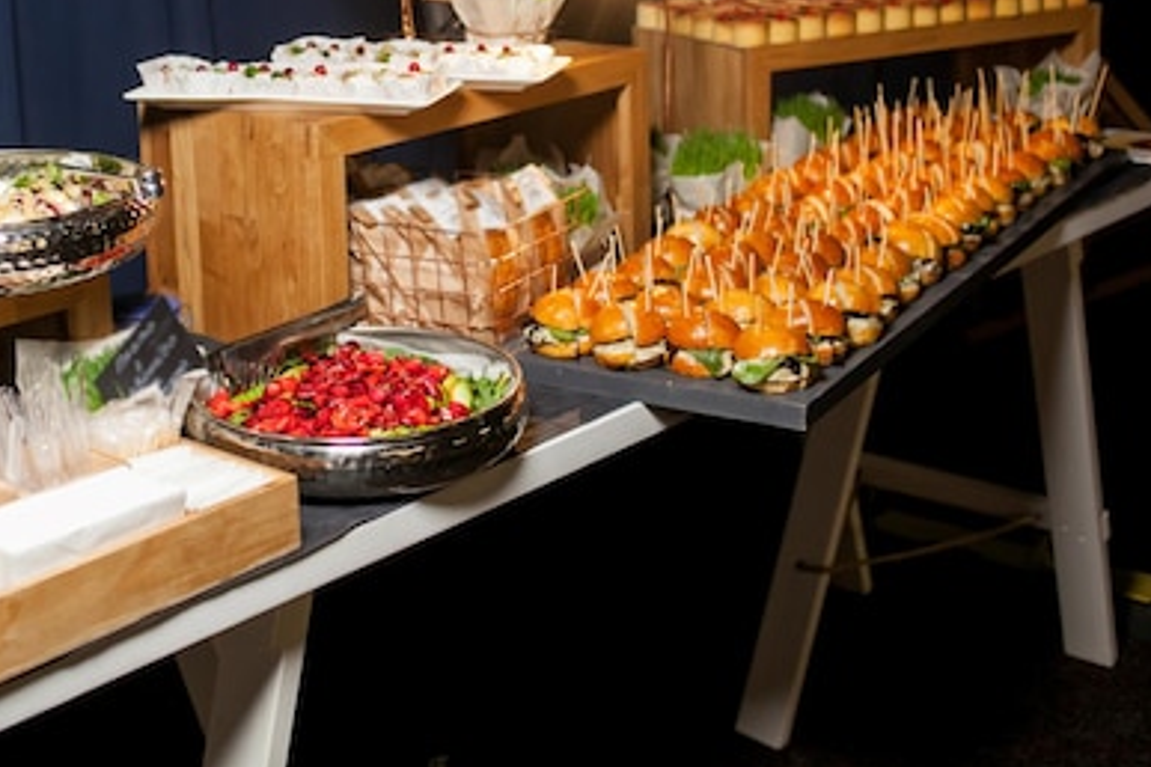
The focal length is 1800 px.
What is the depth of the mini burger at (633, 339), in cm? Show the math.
Opposite edges: (589, 334), (666, 334)
Actual size ≈ 8.0 cm
Size in the image = 666 - 589 = 77 px
Depth = focal length × actual size / size in the image = 1800 × 8.0 / 77 = 187.0 cm
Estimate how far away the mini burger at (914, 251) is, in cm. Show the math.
Opposite edges: (892, 222), (939, 277)
Actual size ≈ 8.6 cm
Size in the image = √((939 - 892)² + (277 - 222)²) = 72 px
Depth = focal length × actual size / size in the image = 1800 × 8.6 / 72 = 215.0 cm
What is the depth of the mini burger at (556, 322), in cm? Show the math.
Opposite edges: (525, 325), (591, 325)
Actual size ≈ 6.9 cm
Size in the image = 591 - 525 = 66 px
Depth = focal length × actual size / size in the image = 1800 × 6.9 / 66 = 188.2 cm
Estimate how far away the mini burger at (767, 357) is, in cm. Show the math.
Opposite edges: (731, 365), (817, 365)
Actual size ≈ 8.5 cm
Size in the image = 817 - 731 = 86 px
Depth = focal length × actual size / size in the image = 1800 × 8.5 / 86 = 177.9 cm
